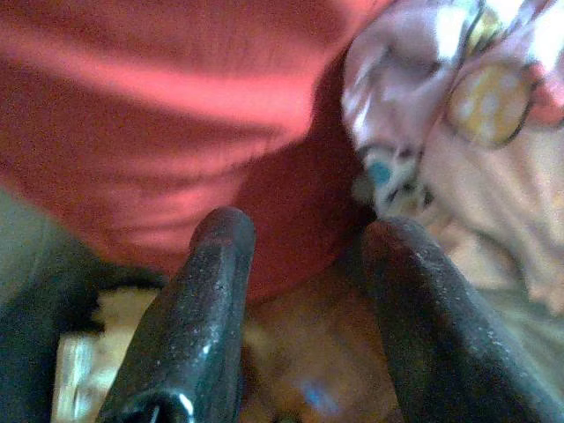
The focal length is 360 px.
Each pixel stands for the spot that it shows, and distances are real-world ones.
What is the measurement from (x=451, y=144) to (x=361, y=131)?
0.081 m

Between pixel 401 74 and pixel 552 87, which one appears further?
pixel 401 74

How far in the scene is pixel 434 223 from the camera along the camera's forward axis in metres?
0.336

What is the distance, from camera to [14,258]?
1.443 feet

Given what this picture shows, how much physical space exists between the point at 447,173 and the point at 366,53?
0.132 m

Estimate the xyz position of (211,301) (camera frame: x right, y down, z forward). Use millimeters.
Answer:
(-12, 16, 62)

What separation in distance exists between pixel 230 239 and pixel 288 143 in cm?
26.1

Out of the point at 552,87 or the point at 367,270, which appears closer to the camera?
the point at 367,270

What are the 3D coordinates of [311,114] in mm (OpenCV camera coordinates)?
(28, -94, 335)

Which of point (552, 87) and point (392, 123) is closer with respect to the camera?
point (552, 87)

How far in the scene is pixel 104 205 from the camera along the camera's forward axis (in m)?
0.255

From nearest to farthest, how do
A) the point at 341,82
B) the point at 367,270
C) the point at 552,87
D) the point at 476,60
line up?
the point at 367,270 → the point at 552,87 → the point at 476,60 → the point at 341,82

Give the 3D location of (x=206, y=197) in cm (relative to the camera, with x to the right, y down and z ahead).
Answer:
(-6.9, -1.4, 32.7)

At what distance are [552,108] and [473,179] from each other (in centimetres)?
7.2

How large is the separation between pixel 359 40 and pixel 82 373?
575mm

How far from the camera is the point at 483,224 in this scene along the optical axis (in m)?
0.299

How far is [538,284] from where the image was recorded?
0.299 m

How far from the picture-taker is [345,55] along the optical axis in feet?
1.088

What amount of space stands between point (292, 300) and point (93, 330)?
383 millimetres

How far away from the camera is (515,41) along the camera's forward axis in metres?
0.287

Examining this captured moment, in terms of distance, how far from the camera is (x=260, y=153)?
12.21 inches

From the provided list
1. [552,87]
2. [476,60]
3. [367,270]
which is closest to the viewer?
[367,270]

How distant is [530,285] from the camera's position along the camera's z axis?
0.305 metres
